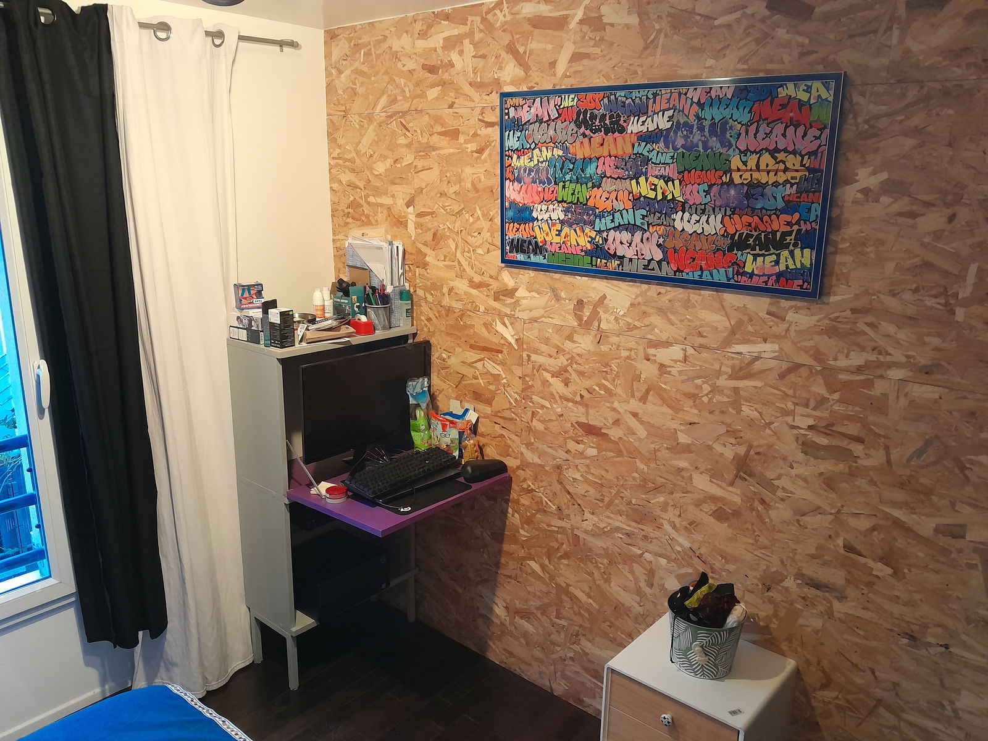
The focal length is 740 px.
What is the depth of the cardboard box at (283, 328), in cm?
243.0
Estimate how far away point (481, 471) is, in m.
2.552
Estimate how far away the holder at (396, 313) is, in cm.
279.0
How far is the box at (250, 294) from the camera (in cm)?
254.5
